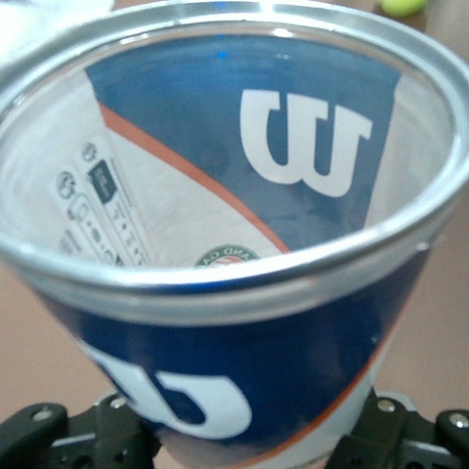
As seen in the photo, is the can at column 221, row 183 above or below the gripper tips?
above
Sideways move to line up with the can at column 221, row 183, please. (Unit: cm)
left: 1.6
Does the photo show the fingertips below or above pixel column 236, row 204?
below
